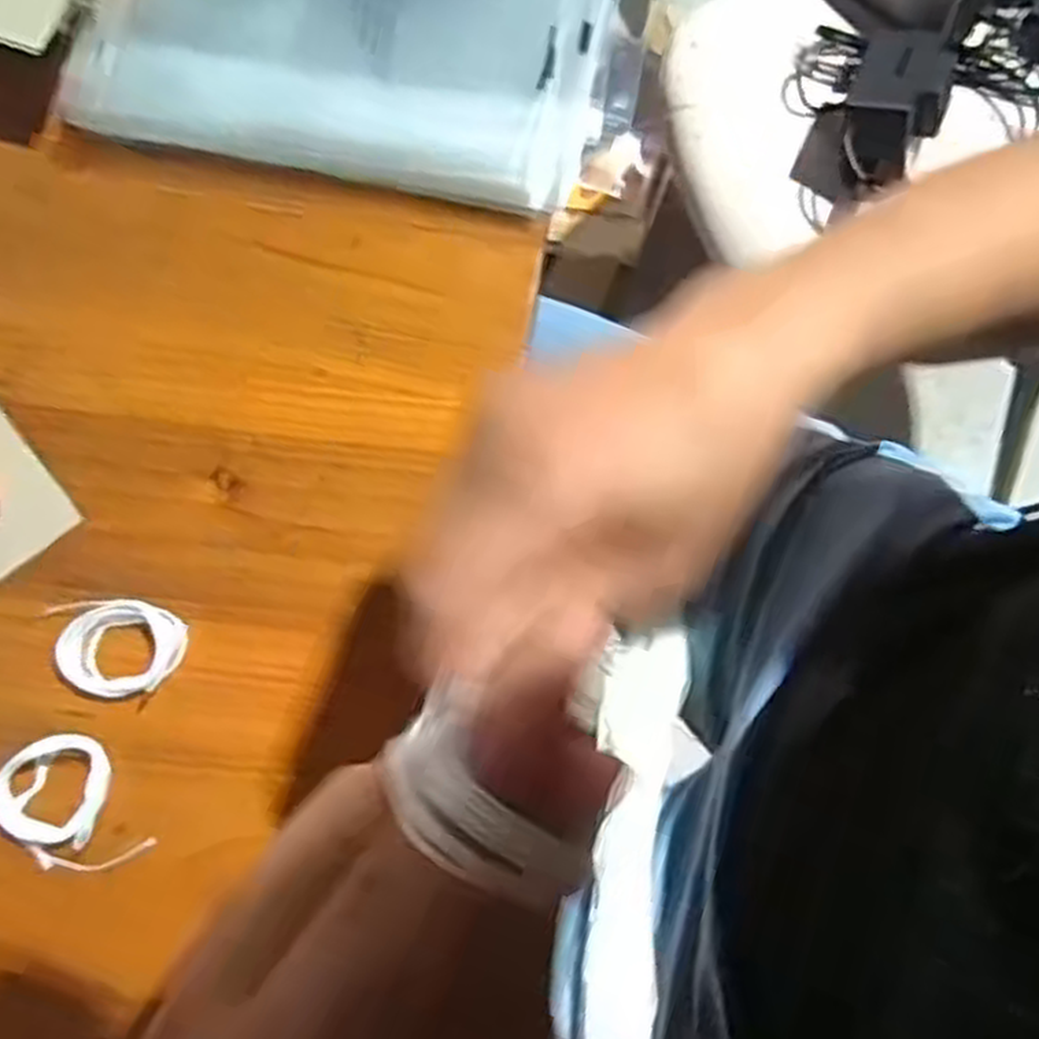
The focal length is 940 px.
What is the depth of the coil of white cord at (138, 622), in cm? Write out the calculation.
Edge pixels: (52, 649), (188, 649)
Real size: about 5.1 cm
Size in pixels = 188 - 52 = 136 px
Depth = focal length * real size / size in pixels = 940 * 5.1 / 136 = 35.2 cm
